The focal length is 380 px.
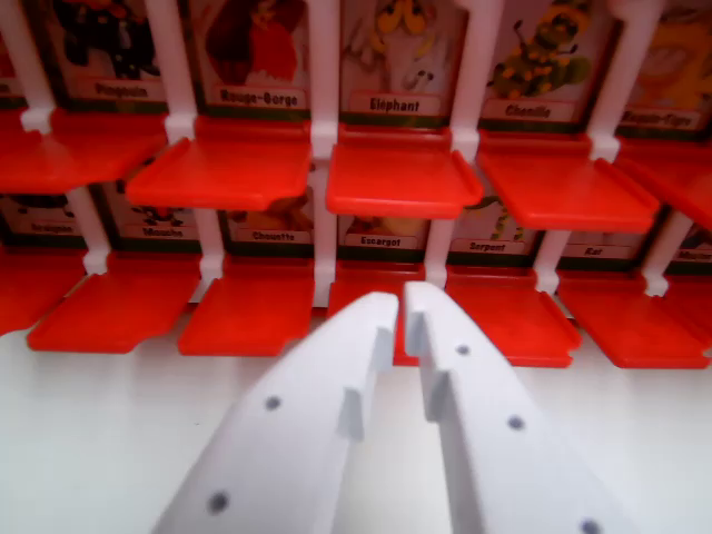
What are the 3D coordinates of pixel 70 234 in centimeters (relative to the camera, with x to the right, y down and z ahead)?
(-8.3, -0.6, 11.0)

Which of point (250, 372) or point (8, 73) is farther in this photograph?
point (250, 372)

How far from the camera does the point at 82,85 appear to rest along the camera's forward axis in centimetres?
8.6

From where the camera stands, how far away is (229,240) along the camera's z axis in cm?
11.2

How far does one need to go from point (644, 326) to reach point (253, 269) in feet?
0.333

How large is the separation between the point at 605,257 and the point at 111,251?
0.142 meters

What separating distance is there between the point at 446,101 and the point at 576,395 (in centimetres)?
10.2

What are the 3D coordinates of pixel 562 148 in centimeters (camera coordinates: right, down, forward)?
(4.5, -2.4, 8.6)

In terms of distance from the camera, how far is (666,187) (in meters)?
0.073

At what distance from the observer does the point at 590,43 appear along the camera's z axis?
0.265ft

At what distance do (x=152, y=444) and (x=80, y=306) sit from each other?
51 mm

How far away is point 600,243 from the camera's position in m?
0.111

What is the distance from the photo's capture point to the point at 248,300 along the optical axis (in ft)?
0.321

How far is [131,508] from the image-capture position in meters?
0.112

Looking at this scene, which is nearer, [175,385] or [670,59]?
[670,59]

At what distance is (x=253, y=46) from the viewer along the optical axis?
8.2 cm

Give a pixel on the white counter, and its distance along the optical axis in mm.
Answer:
[89,445], 115 mm

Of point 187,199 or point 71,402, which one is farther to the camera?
point 71,402
